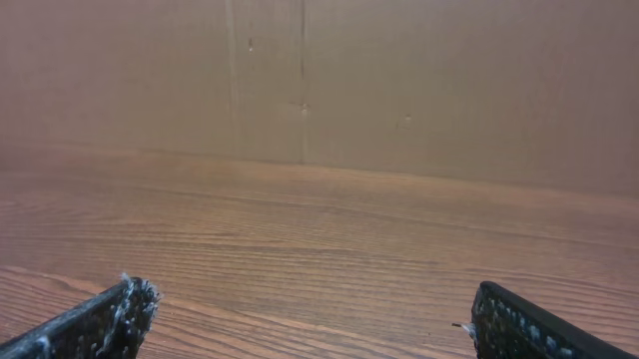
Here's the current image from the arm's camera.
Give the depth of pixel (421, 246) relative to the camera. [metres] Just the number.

0.415

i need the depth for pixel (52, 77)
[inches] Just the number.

27.9

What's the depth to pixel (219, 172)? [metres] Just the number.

0.626

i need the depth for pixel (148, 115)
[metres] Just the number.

0.694

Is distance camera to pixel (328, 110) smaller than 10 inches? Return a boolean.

false

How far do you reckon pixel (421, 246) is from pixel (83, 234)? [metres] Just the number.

0.452

